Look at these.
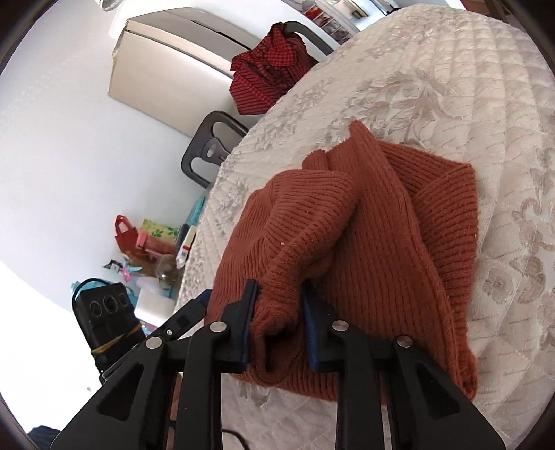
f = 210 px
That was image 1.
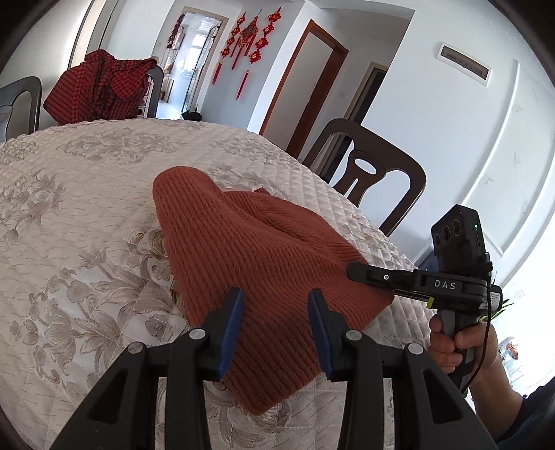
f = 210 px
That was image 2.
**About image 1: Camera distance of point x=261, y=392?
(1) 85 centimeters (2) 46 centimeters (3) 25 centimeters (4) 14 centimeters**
4

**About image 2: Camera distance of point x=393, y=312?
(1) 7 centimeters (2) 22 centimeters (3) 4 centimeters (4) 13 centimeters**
2

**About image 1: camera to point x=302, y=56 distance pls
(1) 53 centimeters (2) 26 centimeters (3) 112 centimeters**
1

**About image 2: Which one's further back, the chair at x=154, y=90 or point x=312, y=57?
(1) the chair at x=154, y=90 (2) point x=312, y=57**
2

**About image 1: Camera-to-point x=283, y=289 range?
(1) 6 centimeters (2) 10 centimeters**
2

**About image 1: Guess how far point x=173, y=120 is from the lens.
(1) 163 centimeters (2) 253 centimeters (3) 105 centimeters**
3

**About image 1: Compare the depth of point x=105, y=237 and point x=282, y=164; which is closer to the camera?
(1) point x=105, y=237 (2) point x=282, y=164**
2

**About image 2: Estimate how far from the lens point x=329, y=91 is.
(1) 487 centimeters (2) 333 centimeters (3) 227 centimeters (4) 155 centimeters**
3

